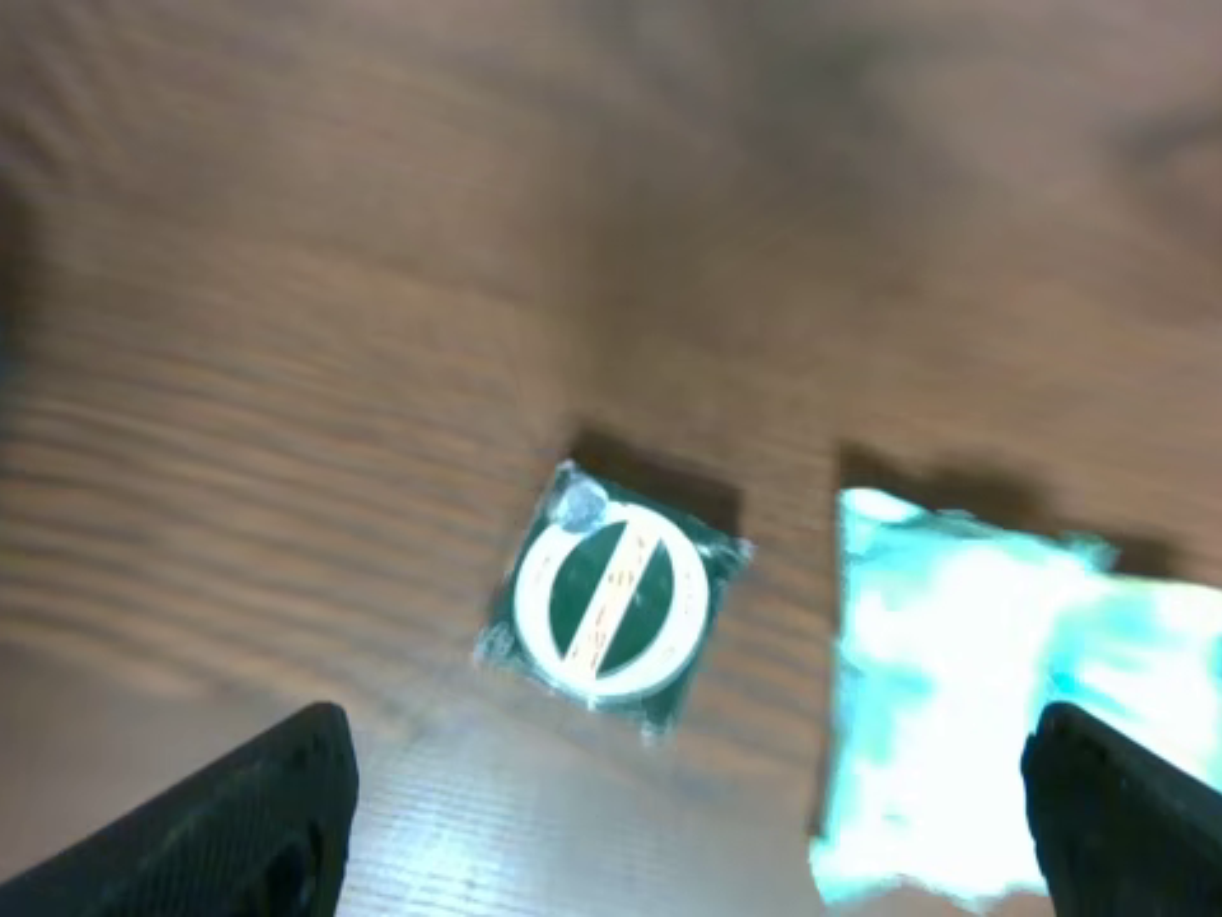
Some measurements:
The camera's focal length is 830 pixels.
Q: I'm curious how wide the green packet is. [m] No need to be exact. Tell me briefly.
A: To fit around the green packet, the fingers should spread 0.06 meters.
